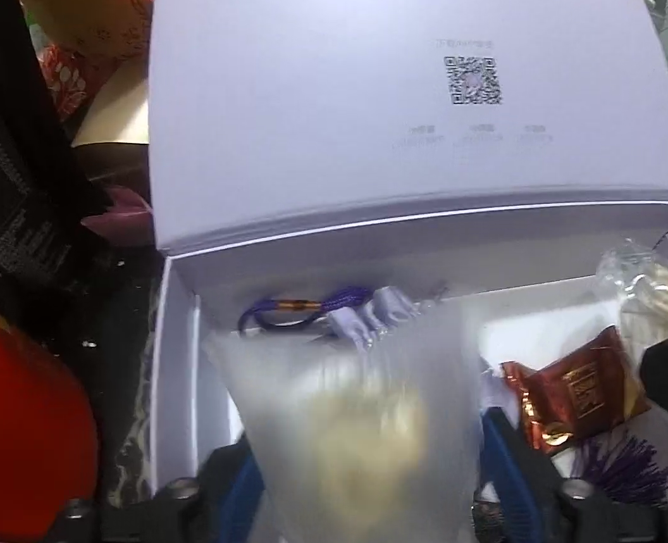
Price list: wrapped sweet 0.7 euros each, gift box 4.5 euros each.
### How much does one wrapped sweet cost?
One wrapped sweet costs 0.7 euros.

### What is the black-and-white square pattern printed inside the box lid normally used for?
Scanning with a phone to open a link

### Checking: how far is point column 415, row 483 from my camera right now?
0.097 metres

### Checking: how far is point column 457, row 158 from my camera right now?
0.117 metres

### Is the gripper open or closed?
The gripper is open, with its fingers apart.

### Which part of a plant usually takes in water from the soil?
The roots usually take in water from the soil.

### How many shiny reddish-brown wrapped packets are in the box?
There is one shiny reddish-brown wrapped packet.

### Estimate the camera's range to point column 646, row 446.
0.110 metres

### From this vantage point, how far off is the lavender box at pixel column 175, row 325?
0.115 metres

